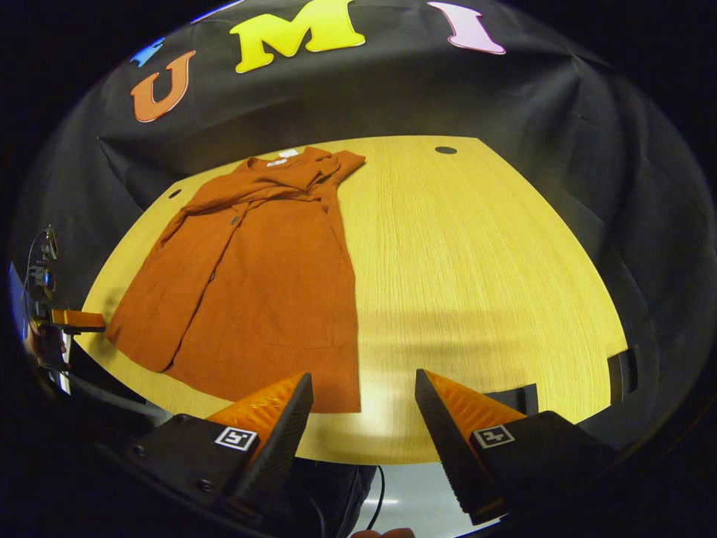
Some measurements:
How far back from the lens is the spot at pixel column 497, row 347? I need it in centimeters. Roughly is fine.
I'd say 19 centimeters.
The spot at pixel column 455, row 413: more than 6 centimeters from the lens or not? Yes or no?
Yes
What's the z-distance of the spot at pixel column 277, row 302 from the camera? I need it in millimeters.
About 269 millimeters.
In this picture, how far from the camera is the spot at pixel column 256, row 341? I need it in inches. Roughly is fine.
Approximately 9 inches.
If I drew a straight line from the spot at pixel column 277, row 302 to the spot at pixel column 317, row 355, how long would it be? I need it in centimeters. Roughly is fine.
Approximately 9 centimeters.
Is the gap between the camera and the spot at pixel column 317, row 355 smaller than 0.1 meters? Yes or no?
No
